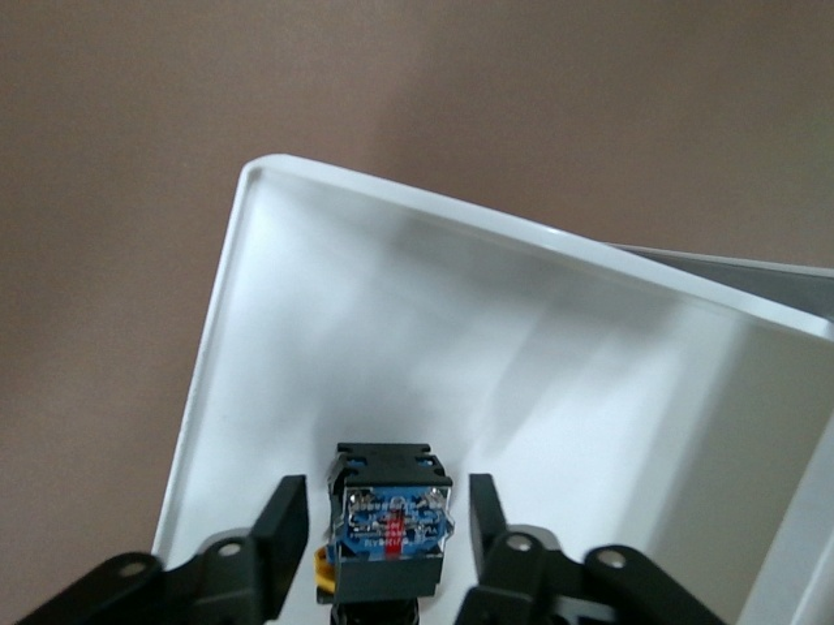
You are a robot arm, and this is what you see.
- gripper approach offset of the drawer at (235, 327): 0.015 m
- the red button at (390, 527) left-right offset from the fingertips: 0.001 m right
- the drawer at (235, 327) L-R distance from jaws: 0.052 m left
